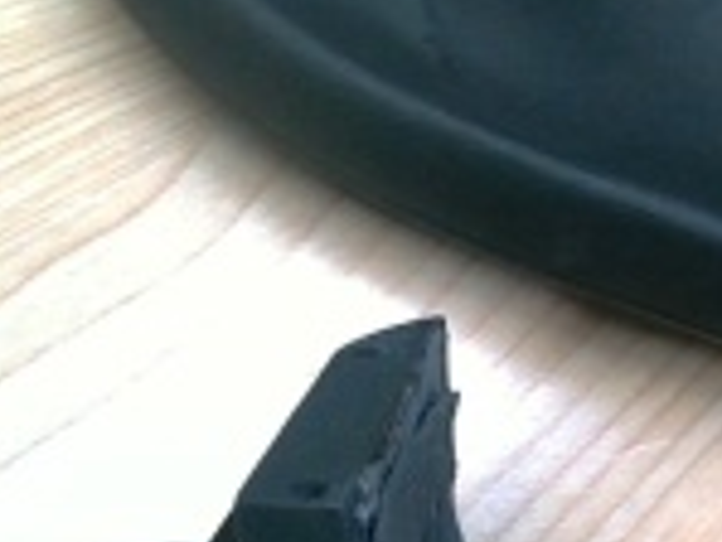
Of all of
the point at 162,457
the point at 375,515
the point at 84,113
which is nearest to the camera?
the point at 375,515

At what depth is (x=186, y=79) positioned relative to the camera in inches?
6.30

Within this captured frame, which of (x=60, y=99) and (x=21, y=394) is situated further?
(x=60, y=99)

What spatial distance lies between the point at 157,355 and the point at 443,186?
42 millimetres

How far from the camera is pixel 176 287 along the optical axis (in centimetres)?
14.4

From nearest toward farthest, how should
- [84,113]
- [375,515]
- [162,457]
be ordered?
1. [375,515]
2. [162,457]
3. [84,113]

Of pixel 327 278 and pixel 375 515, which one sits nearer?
pixel 375 515

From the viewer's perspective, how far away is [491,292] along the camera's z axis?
147mm

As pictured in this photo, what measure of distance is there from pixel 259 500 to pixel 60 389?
0.070 m

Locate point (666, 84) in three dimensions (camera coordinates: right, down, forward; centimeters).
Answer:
(4.2, -2.6, 14.4)

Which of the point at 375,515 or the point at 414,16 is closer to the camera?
the point at 375,515

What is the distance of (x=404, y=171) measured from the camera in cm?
14.4

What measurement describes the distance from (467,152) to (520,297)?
0.022 m

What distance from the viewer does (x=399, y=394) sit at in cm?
8.6

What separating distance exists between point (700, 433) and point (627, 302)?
21 mm

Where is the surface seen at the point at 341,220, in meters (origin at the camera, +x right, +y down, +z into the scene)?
(-0.002, -0.007, 0.151)

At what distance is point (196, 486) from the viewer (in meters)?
0.132

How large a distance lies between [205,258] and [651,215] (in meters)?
0.059

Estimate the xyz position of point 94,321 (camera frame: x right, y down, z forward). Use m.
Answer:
(-0.032, 0.007, 0.141)

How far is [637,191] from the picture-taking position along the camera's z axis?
0.445ft

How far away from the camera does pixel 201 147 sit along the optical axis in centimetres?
15.5

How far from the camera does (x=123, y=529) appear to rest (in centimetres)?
12.9

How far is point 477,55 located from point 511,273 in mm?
30
